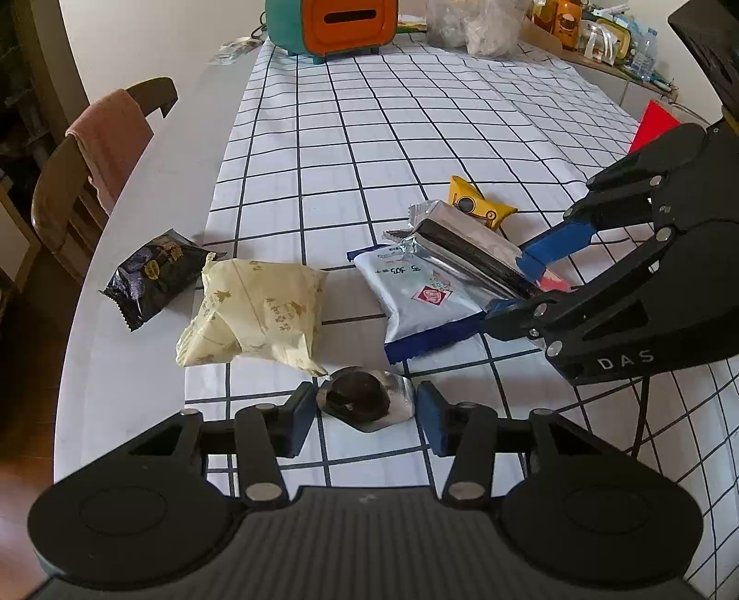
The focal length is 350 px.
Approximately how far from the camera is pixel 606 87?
63.8cm

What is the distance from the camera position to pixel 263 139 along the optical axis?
0.312 meters

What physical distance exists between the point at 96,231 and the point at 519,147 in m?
0.617

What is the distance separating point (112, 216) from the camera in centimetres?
26.1

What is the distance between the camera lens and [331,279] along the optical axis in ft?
0.701

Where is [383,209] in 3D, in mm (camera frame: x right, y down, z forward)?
(13, -72, 249)

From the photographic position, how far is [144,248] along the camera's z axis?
189 millimetres

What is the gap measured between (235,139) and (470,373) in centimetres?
31.8

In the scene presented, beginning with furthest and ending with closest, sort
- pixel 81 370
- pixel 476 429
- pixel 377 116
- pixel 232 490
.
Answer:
pixel 377 116 → pixel 81 370 → pixel 232 490 → pixel 476 429

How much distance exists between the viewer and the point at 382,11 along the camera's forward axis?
1.393ft

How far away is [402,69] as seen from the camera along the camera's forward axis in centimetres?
44.0

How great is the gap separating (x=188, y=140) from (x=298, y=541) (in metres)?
0.413

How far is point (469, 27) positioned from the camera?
18.44 inches

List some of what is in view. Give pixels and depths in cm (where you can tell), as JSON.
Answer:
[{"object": "white-and-blue snack bag", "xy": [418, 295], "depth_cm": 18.4}, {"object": "clear plastic bag", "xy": [475, 23]}, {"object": "orange-and-teal box", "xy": [344, 23], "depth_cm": 41.2}, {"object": "small clear-wrapped dark snack", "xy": [362, 398]}, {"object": "black bag", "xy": [155, 274], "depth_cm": 18.0}, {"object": "pale yellow bag", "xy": [257, 311], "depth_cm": 14.7}]

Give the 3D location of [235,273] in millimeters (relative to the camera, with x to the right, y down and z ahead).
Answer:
(-62, -16, 156)

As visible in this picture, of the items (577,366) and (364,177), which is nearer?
(577,366)

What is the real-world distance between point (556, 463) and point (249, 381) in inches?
6.06

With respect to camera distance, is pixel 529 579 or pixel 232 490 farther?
pixel 232 490
